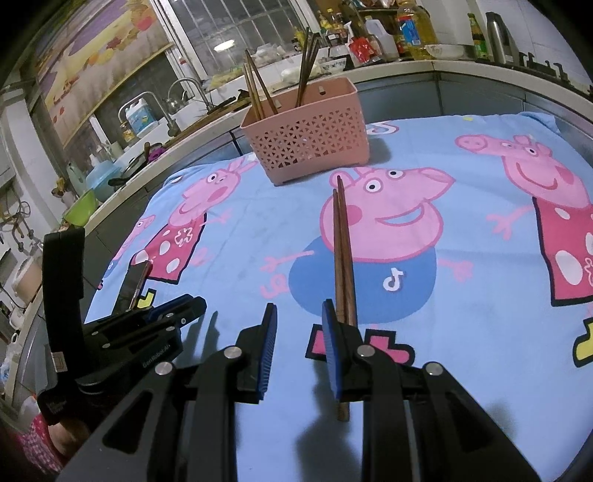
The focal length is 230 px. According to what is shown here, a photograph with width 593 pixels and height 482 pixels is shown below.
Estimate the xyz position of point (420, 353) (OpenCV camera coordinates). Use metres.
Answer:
(0.082, 0.067, 0.127)

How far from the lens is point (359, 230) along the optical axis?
215 millimetres

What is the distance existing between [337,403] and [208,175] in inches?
21.71

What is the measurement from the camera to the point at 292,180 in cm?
32.4

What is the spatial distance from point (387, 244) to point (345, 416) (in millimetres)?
145

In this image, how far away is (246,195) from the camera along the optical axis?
0.346 m

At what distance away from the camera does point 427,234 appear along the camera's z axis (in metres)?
0.181

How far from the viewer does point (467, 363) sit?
107mm

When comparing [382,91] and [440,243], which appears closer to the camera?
[440,243]

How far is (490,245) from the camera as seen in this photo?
0.482 ft

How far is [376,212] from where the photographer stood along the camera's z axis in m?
0.221

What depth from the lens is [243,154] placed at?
64.8 cm

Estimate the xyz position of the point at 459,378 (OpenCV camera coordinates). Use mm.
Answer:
(104, 81, 103)

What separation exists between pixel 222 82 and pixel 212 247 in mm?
1065

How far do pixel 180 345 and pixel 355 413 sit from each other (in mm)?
126

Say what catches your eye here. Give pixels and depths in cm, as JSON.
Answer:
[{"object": "chopsticks", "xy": [342, 255], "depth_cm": 19.8}, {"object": "cartoon cloth", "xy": [463, 307], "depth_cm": 13.1}, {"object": "pink basket", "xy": [307, 141], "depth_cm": 27.3}]

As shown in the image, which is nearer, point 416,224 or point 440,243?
point 440,243

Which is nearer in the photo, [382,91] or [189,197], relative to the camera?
[189,197]
